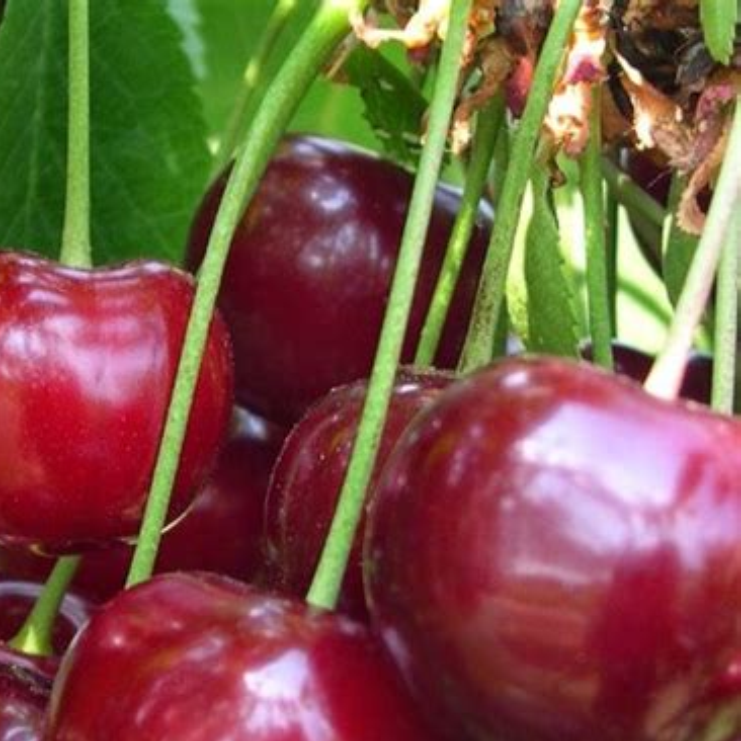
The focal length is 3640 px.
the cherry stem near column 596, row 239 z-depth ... 27.7 cm
